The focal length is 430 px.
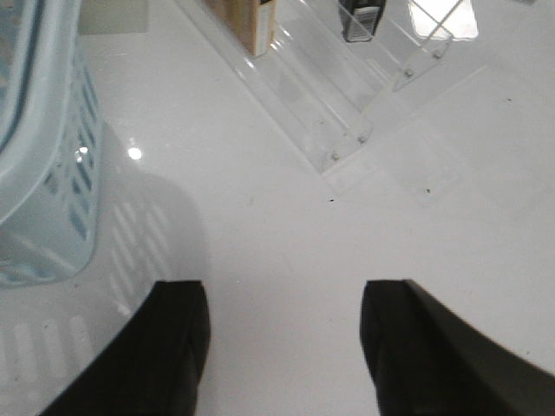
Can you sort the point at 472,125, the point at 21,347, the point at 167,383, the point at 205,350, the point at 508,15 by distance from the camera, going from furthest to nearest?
the point at 508,15 > the point at 472,125 > the point at 21,347 > the point at 205,350 > the point at 167,383

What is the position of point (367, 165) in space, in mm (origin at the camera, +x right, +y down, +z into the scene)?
(85, -30, 391)

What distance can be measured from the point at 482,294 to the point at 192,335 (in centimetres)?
31.6

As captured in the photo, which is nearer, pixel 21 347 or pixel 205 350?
pixel 205 350

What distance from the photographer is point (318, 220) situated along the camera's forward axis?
36.6cm

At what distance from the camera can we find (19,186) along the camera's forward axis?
17.5 cm

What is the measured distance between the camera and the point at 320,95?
42.1 centimetres

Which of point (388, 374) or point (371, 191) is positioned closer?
point (388, 374)

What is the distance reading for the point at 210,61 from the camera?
0.43 m

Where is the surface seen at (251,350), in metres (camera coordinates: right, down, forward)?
(-0.018, 0.114, 0.321)

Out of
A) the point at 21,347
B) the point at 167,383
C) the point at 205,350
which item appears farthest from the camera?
the point at 21,347

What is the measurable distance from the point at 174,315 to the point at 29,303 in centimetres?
28.5

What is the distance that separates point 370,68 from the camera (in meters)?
0.44

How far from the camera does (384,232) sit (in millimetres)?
365

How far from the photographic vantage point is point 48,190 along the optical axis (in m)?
0.23

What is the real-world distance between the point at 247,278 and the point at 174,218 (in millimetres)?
80

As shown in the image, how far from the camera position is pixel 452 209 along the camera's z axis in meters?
0.38

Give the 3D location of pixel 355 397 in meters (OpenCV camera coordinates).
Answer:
(0.058, 0.144, 0.311)

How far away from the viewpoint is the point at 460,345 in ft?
0.27

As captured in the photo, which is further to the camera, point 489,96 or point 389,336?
point 489,96

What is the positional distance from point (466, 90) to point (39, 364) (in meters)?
0.45

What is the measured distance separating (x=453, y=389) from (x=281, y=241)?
28.3cm

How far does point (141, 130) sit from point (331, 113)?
0.587ft
